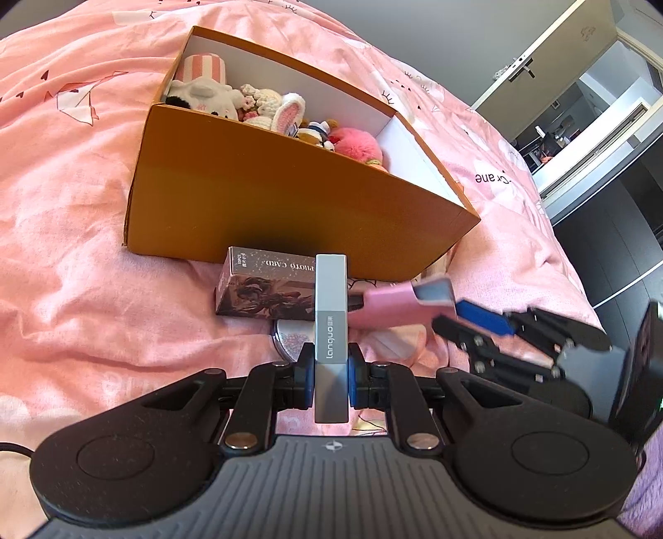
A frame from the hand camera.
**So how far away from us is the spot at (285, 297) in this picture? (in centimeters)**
22.5

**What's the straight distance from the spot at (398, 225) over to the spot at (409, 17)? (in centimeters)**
190.5

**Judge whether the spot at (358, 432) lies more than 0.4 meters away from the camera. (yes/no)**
No

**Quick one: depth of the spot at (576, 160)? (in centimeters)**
245.8

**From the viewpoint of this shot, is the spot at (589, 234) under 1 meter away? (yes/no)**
No

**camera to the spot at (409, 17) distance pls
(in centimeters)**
132.9

